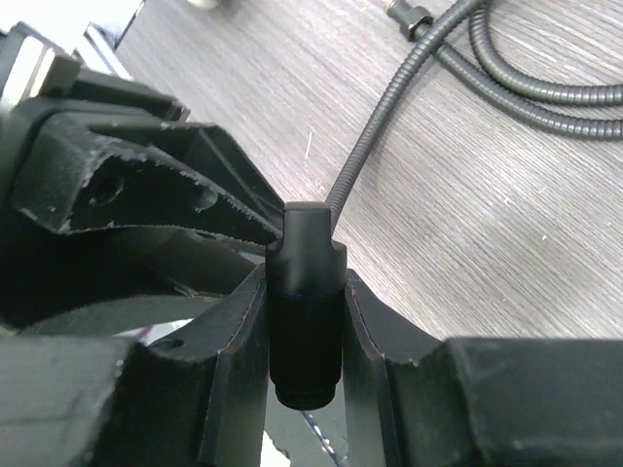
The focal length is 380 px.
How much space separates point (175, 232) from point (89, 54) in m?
0.492

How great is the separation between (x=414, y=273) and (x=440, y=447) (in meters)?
0.259

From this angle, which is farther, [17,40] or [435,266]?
[435,266]

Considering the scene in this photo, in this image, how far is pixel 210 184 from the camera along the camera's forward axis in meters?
0.112

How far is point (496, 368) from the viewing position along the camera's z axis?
33 mm

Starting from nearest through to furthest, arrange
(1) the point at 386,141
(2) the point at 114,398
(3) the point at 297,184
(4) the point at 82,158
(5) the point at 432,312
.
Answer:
(2) the point at 114,398 < (4) the point at 82,158 < (5) the point at 432,312 < (1) the point at 386,141 < (3) the point at 297,184

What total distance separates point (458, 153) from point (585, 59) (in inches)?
3.76

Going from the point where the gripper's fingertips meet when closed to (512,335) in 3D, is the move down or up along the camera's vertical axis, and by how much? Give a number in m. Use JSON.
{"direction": "down", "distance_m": 0.051}

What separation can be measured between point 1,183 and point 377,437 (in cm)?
8.5

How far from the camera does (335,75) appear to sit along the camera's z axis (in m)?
0.334

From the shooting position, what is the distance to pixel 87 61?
0.514 m

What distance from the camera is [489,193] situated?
0.269 m

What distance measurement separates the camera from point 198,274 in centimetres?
14.3

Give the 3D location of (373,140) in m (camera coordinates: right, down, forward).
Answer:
(0.047, -0.072, 0.295)

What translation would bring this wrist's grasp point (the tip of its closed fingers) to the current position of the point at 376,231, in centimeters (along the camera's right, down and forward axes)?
(5.4, -2.0, 15.7)

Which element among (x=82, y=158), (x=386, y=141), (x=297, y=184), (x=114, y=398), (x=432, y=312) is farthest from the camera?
(x=297, y=184)

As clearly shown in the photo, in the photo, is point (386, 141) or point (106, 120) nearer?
point (106, 120)

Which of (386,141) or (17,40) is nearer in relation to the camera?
(17,40)

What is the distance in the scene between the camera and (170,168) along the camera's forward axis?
3.73 inches

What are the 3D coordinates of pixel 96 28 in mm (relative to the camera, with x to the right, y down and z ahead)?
(-296, -280, 517)

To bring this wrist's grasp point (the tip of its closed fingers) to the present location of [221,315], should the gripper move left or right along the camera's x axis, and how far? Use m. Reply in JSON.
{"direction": "left", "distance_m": 0.020}

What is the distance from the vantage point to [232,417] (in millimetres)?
66

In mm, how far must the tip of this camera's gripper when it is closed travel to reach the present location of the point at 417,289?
163

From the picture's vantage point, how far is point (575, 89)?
9.37 inches

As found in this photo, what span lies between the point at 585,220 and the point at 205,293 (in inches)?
9.41

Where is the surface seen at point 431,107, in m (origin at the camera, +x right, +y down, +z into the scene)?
(0.091, -0.097, 0.292)

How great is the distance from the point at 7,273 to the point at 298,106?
29.4 centimetres
